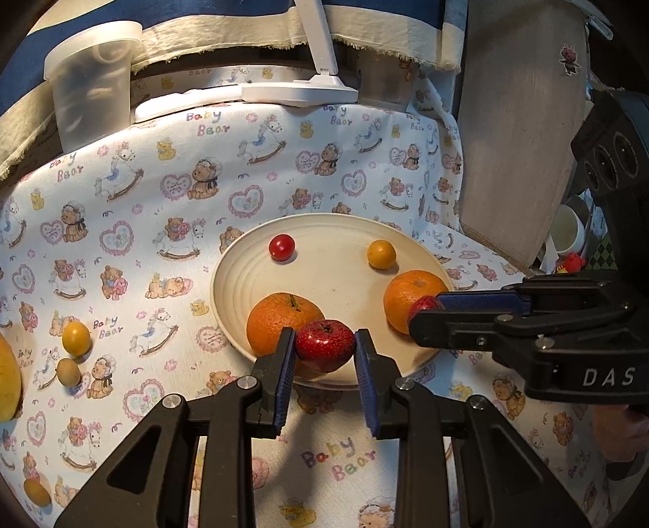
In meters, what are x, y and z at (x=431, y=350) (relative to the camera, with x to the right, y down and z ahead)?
(0.070, 0.056, 0.146)

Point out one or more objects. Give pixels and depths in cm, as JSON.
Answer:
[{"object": "small red fruit", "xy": [323, 345], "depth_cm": 10.3}]

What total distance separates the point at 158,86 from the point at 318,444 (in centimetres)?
37.5

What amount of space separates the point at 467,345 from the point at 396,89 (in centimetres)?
32.0

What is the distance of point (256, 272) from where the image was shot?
8.55 inches

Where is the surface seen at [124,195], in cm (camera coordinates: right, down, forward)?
(-16.4, -5.8, 15.4)

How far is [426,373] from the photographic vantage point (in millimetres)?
155

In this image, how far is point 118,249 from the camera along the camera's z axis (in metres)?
0.172

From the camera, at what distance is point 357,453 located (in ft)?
0.365

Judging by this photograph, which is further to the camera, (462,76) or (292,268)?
(462,76)

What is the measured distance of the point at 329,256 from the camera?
9.60 inches

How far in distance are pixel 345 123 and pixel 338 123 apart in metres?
0.010

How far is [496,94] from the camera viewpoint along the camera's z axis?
0.237 m

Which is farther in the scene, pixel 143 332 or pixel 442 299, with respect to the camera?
pixel 143 332

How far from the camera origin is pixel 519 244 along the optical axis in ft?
0.964

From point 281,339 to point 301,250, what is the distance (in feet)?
0.492

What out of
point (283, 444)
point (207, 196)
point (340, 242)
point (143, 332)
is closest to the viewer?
point (283, 444)

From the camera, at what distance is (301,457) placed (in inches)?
4.24
